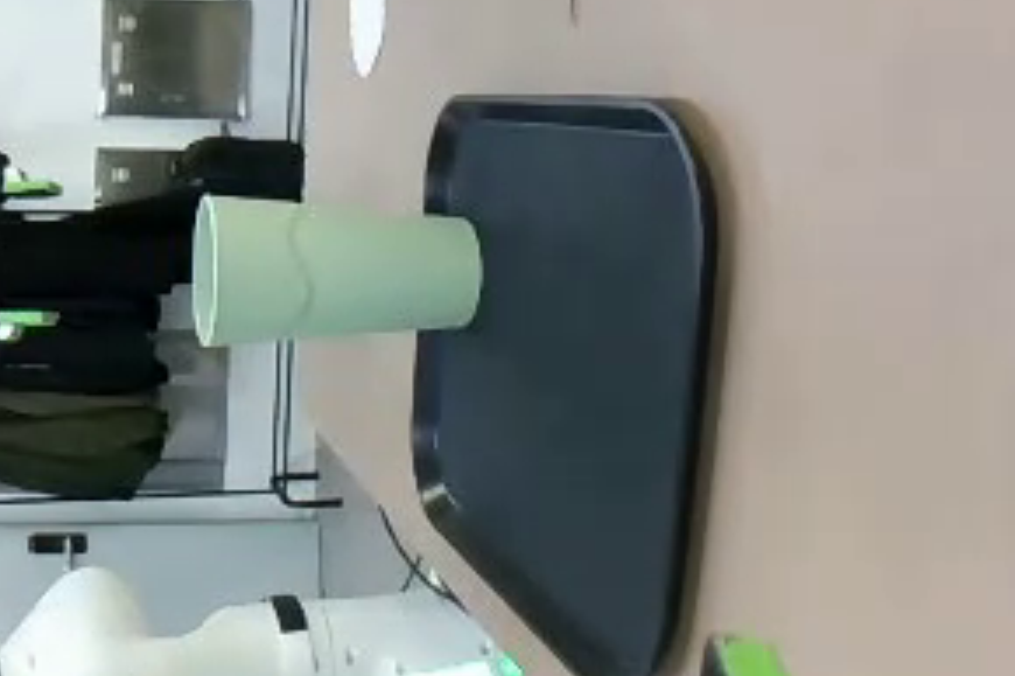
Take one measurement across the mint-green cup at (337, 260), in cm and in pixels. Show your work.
Actual span ≈ 7.1 cm
Edges: (337, 208), (337, 334)
Span in the image = 334 - 208 = 126 px
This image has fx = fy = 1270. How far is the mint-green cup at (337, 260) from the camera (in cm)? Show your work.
Depth = focal length · actual span / span in the image = 1270 · 7.1 / 126 = 71.6 cm
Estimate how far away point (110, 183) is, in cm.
433.7
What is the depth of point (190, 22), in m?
4.31
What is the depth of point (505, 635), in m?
0.70
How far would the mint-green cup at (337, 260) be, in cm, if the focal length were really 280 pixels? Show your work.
Depth = focal length · actual span / span in the image = 280 · 7.1 / 126 = 15.8 cm
